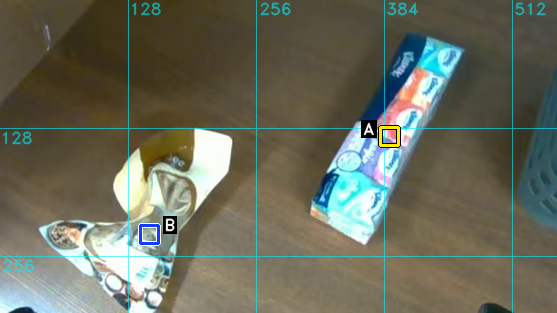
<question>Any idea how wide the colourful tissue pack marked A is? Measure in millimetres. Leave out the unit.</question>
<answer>65</answer>
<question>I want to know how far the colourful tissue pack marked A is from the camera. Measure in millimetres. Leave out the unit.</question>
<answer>428</answer>
